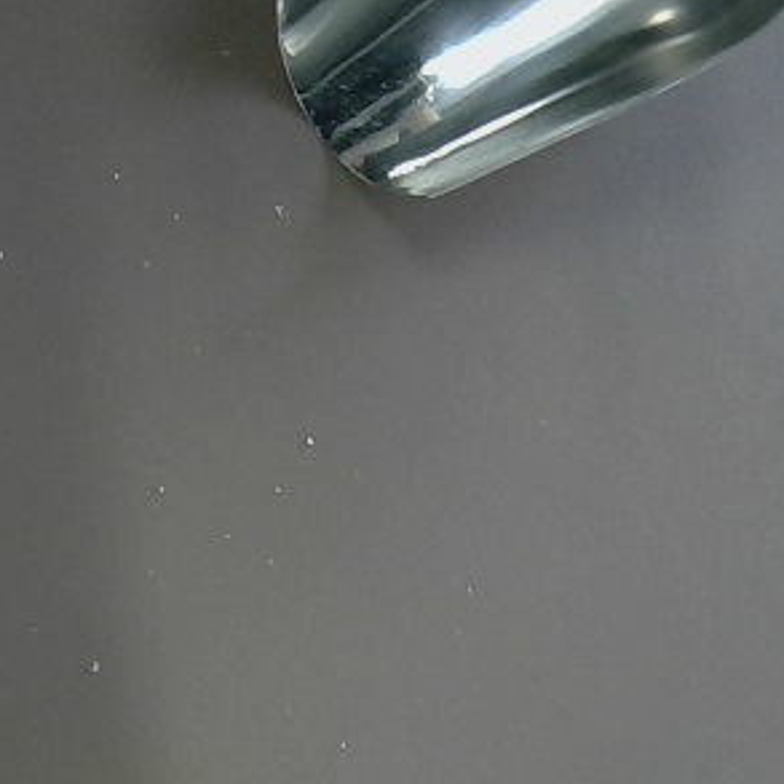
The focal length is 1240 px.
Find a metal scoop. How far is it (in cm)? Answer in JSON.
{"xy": [560, 9], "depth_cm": 31.5}
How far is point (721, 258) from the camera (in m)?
0.35
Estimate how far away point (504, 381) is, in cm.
34.6
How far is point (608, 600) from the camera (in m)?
0.36
